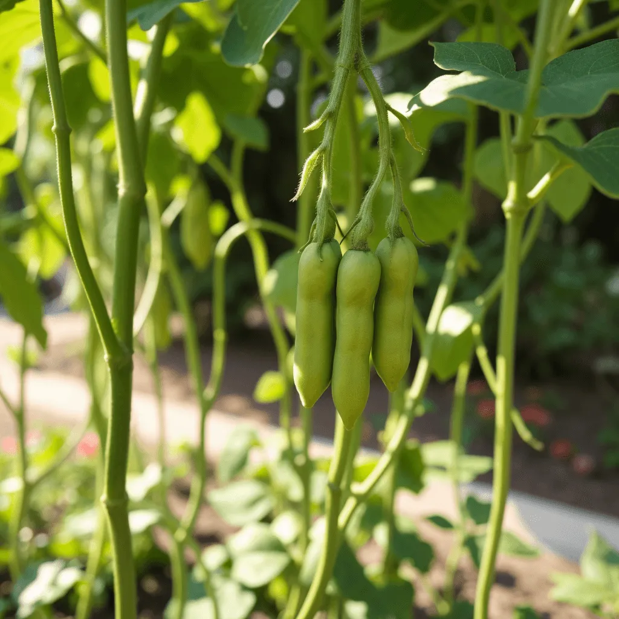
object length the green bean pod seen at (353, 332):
6.4 centimetres
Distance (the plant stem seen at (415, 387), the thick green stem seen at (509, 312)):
6.4 centimetres
